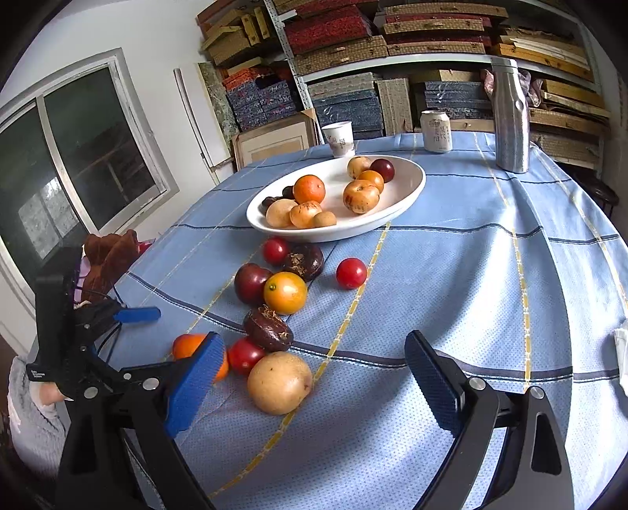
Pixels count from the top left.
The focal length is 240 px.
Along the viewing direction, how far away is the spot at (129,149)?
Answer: Approximately 0.995 m
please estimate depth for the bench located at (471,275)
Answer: Approximately 0.178 m
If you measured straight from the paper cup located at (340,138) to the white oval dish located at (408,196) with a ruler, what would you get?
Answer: Approximately 0.347 m
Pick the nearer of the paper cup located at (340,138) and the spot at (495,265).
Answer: The spot at (495,265)
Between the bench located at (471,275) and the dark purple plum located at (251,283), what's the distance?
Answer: Approximately 0.197 m
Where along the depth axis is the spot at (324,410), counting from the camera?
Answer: Approximately 0.137 m
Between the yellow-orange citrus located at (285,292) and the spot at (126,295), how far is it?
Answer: Approximately 0.355 m
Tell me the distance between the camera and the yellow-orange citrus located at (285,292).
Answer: Approximately 0.195 m
